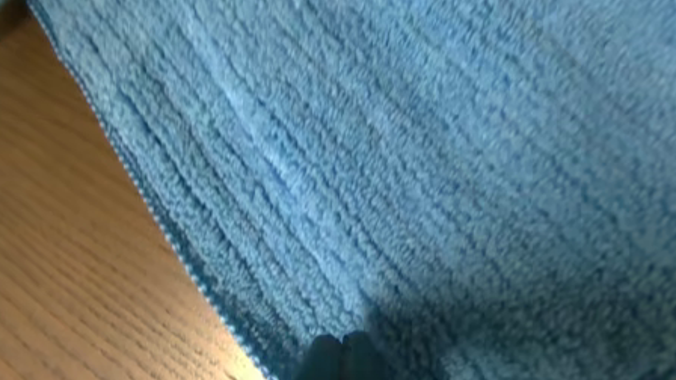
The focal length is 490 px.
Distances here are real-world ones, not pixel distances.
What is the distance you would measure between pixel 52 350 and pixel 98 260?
0.03 meters

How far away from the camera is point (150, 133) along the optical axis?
12.9 cm

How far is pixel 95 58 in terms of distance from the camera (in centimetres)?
13.8

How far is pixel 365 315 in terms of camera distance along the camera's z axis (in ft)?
0.35

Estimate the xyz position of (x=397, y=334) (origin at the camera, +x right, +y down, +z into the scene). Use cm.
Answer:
(1.3, 3.1, 10.4)

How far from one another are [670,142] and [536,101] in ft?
0.08

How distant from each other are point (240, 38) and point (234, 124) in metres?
0.02

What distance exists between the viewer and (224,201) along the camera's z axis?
0.12 m

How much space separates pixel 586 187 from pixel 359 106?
4.9 cm

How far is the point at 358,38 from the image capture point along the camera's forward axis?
111 millimetres

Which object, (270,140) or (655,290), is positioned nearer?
(655,290)

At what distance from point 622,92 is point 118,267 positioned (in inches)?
5.06

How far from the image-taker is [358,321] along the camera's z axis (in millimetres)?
107

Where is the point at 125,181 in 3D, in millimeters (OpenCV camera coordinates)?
(-59, -2, 135)

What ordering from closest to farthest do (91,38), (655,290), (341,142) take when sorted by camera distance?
(655,290) → (341,142) → (91,38)

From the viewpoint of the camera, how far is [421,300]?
103mm

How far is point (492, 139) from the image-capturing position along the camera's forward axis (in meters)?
0.10

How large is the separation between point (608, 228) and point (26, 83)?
165mm

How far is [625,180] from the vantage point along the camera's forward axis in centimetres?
9.2

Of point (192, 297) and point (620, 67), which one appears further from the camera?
point (192, 297)

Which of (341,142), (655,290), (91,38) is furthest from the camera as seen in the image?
(91,38)

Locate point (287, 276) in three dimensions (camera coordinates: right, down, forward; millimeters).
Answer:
(-12, 20, 113)

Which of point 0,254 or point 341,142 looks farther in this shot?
point 0,254
